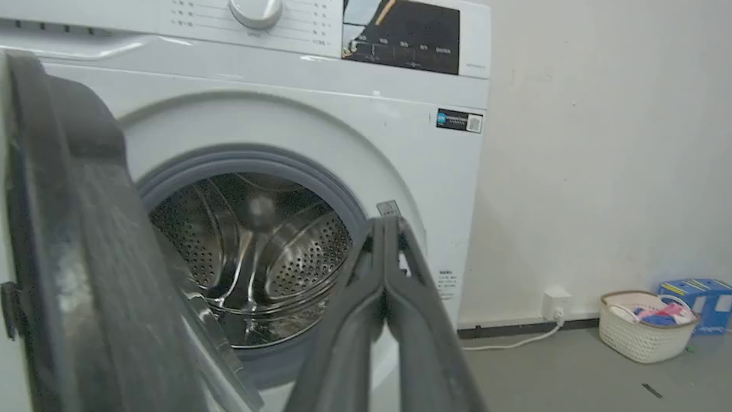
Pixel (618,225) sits 126.0 centimetres from the camera.
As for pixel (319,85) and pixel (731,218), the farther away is pixel (731,218).
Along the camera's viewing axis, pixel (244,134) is 46.0 centimetres out.
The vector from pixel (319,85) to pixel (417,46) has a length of 13.1 centimetres.
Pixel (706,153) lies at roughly 125.5 centimetres from the camera.
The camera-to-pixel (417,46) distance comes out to 46.2 centimetres.
